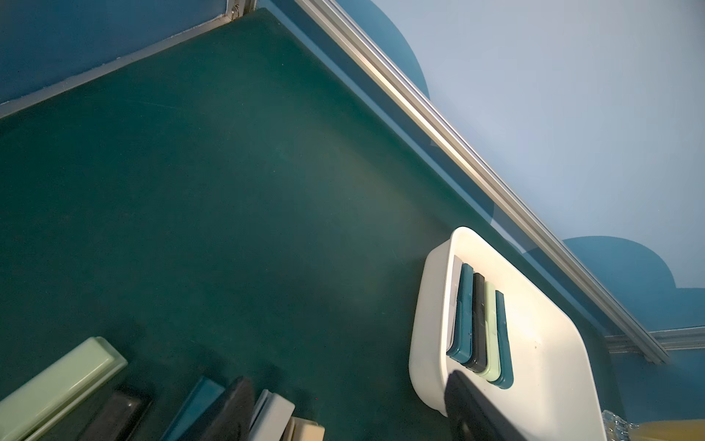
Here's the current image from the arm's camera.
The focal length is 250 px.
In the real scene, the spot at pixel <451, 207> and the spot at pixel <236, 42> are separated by 44.0cm, point to point.
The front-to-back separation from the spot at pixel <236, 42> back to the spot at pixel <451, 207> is 13.2cm.
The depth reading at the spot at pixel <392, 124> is 47.5cm.
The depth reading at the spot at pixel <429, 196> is 45.9cm.
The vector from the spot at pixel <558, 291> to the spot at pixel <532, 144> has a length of 35.4cm.
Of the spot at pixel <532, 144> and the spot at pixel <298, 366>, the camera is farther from the spot at pixel <532, 144>.
